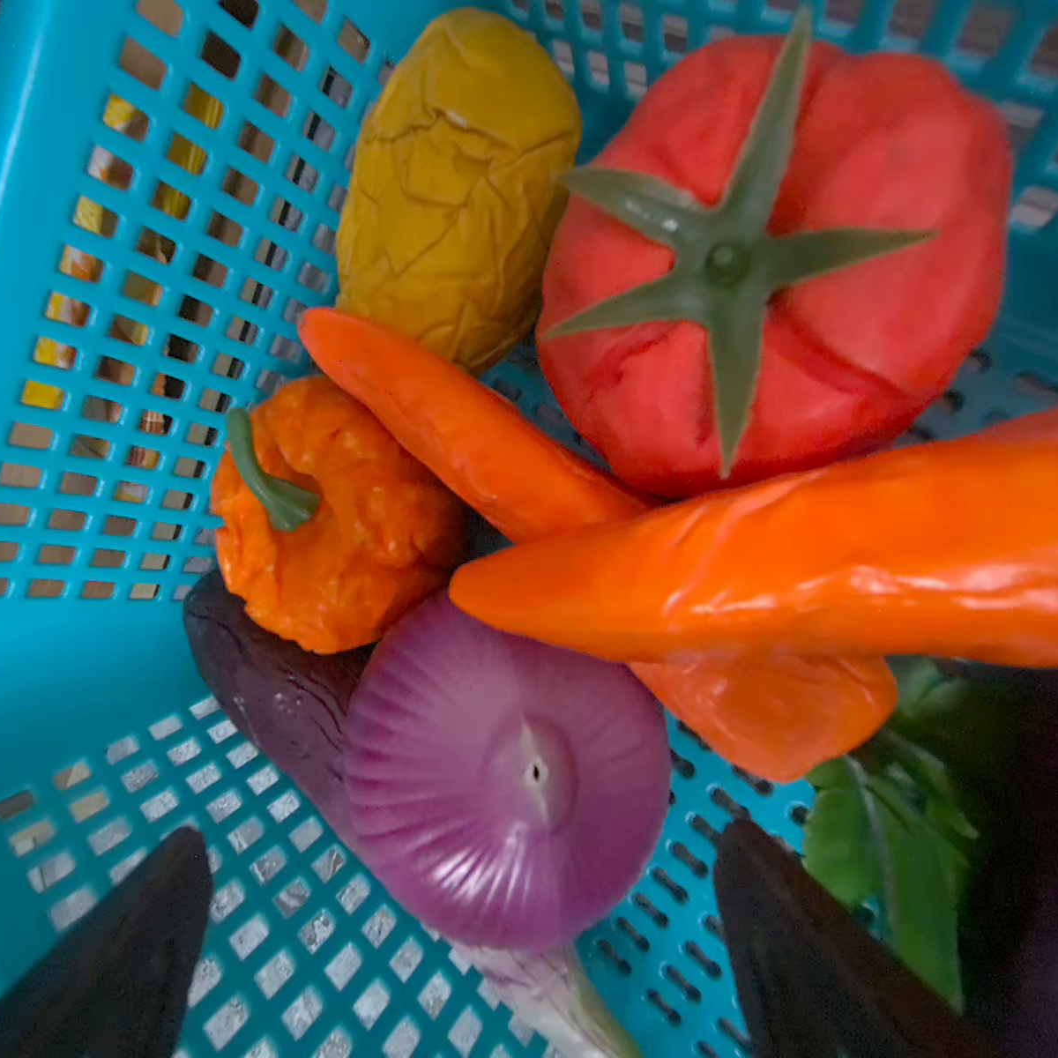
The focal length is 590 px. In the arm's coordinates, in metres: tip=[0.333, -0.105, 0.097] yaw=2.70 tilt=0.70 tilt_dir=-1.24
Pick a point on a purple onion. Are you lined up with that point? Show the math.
Purple onion: at (503, 778)
Going straight down, the gripper lands at: (517, 793)
Error right in the picture ≈ -0.003 m
Error up in the picture ≈ 0.002 m
Picture right, in the arm's axes = (cos(yaw), sin(yaw)) = (cos(2.70), sin(2.70)) = (-0.904, 0.427)
Picture up, in the arm's axes = (-sin(yaw), cos(yaw)) = (-0.427, -0.904)
Move = error right × picture right + error up × picture up = -0.003 × (-0.904, 0.427) + 0.002 × (-0.427, -0.904) = (0.002, -0.003) m
Target = tip + move = (0.333, -0.105) + (0.002, -0.003) = (0.335, -0.108) m
Distance to move = √(0.002² + (-0.003)²) = 0.004 m
Lined up (within 0.02 m)? 0.004 < 0.02, so yes
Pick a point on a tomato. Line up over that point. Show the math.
Tomato: at (778, 265)
Going straight down, the gripper lands at: (517, 793)
Error right in the picture ≈ 0.047 m
Error up in the picture ≈ 0.084 m
Picture right, in the arm's axes = (cos(yaw), sin(yaw)) = (cos(2.70), sin(2.70)) = (-0.904, 0.427)
Picture up, in the arm's axes = (-sin(yaw), cos(yaw)) = (-0.427, -0.904)
Move = error right × picture right + error up × picture up = 0.047 × (-0.904, 0.427) + 0.084 × (-0.427, -0.904) = (-0.078, -0.056) m
Target = tip + move = (0.333, -0.105) + (-0.078, -0.056) = (0.255, -0.161) m
Distance to move = √((-0.078)² + (-0.056)²) = 0.096 m
Lined up already (within 0.02 m)? 0.096 ≥ 0.02, so no
